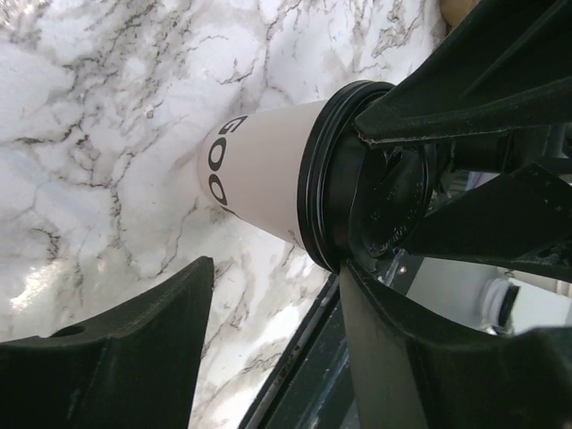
distance from camera to the point at (115, 118)?
=> 0.179 m
Camera distance of the point at (412, 135)?
=> 0.114 m
whats closer to the camera the point at (105, 145) or the point at (557, 250)
=> the point at (557, 250)
